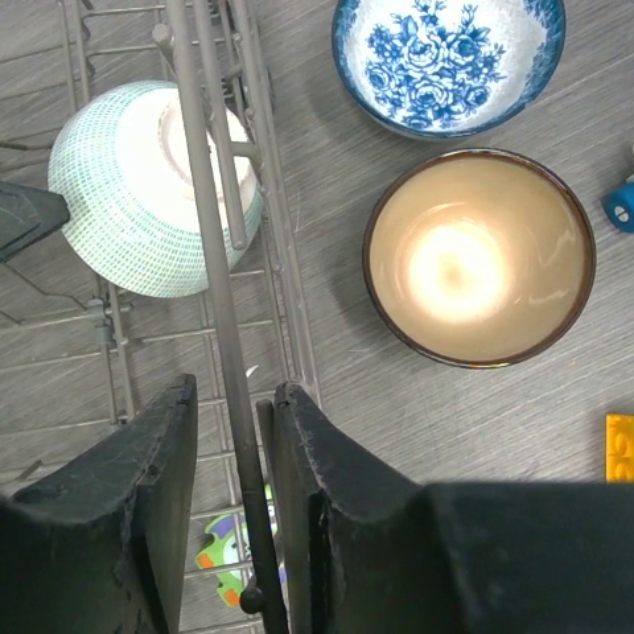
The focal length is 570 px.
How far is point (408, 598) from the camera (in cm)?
4.3
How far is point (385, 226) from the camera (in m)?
0.300
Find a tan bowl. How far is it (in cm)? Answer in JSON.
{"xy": [478, 241], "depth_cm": 32.5}
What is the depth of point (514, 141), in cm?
34.3
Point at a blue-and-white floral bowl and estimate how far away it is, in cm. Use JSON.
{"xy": [447, 62], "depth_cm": 34.3}
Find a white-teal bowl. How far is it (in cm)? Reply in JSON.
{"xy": [120, 178], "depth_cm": 25.1}
